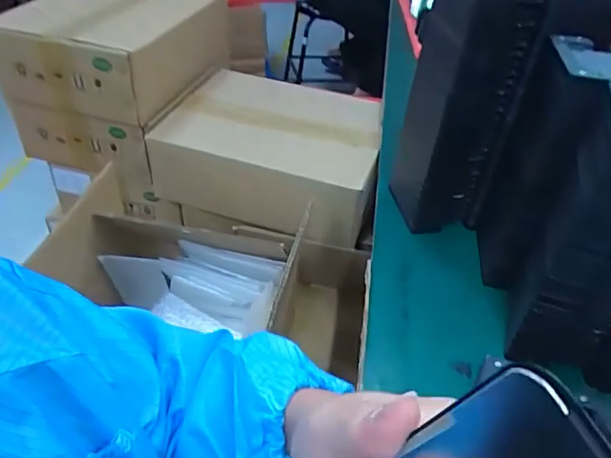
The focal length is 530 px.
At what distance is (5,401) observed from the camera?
0.845 ft

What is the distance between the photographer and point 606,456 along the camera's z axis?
96 millimetres

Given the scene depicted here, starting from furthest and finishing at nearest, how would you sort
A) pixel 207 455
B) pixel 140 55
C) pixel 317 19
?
pixel 317 19 > pixel 140 55 > pixel 207 455

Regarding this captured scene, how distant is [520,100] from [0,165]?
3.481 ft

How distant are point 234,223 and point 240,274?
0.629 ft

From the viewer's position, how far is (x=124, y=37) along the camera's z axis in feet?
3.107

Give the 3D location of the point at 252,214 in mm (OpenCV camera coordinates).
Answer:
(-100, -27, 983)

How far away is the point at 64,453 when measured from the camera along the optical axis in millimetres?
276

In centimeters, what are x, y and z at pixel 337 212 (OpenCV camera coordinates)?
(5.6, -2.9, 90.8)

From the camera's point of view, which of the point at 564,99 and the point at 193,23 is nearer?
the point at 564,99

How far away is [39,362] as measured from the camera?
0.276 metres

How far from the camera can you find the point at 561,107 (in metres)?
0.528

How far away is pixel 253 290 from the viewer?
79.8 centimetres

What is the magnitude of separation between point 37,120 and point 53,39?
21.7 cm

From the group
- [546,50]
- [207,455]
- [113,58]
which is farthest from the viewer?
[113,58]

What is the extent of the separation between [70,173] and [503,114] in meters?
0.905

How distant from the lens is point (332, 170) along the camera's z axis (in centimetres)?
88.7

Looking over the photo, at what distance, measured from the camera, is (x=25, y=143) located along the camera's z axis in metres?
1.105

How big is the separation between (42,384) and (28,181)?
1.035m

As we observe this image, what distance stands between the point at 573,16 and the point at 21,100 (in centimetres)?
97.1

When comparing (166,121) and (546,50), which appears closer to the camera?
(546,50)

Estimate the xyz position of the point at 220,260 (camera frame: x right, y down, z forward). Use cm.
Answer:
(-13.9, 5.1, 86.0)

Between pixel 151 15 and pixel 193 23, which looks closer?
pixel 151 15
